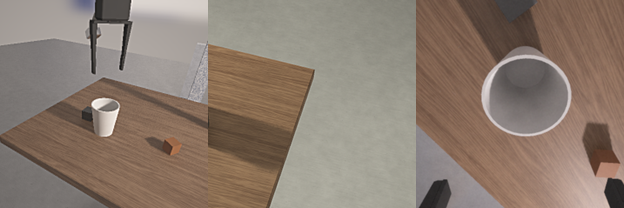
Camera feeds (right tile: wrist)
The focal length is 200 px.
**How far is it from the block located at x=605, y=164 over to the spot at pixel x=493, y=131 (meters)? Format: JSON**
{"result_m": 0.192}

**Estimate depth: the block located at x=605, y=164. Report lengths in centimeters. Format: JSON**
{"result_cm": 32.6}

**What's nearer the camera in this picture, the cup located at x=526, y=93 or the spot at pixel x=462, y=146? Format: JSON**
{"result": "cup located at x=526, y=93"}

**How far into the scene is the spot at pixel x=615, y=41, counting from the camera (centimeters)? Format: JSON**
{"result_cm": 27.1}

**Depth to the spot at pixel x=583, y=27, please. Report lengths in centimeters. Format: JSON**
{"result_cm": 26.4}

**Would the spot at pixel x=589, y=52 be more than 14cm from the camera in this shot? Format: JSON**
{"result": true}

